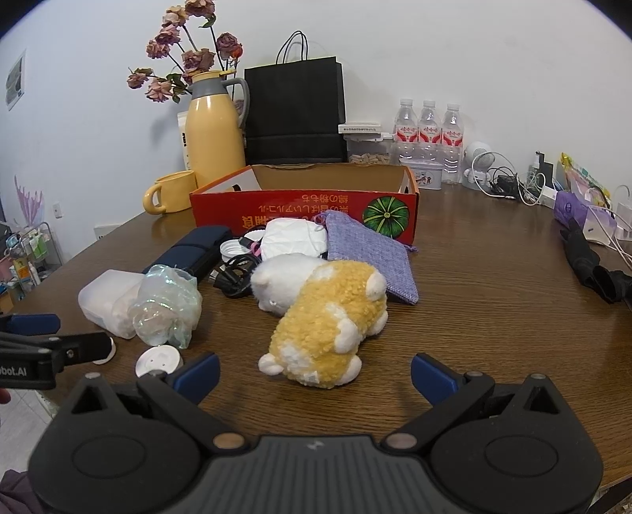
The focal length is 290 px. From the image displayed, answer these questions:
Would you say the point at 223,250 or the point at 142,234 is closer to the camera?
the point at 223,250

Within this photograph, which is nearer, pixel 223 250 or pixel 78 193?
pixel 223 250

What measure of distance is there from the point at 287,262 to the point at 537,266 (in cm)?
33.7

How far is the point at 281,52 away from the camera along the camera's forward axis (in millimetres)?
637

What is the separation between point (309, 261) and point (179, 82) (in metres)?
0.77

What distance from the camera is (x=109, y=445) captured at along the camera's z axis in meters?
0.04

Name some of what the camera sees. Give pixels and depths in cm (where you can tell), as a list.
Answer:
- red cardboard box [304,216]: 38.0 cm
- white disc [158,362]: 20.3 cm
- brown wooden table [494,316]: 24.3 cm
- folded black umbrella [593,265]
- purple pouch [369,253]: 28.9 cm
- crumpled clear bag [168,310]

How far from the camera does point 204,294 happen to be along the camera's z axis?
11.71 inches

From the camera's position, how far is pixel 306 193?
1.188ft

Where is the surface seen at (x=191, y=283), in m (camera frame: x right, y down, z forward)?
(-0.102, -0.001, 0.226)

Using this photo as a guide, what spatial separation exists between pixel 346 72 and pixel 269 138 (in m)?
0.29

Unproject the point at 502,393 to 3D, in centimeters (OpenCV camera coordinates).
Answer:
(6.1, 3.6, 7.8)

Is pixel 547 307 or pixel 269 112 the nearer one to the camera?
pixel 547 307

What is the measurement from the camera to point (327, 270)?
21.3 cm

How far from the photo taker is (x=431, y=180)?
0.63m

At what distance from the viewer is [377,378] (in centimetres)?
19.8

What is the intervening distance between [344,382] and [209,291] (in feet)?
0.62

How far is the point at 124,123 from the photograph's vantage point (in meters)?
0.83
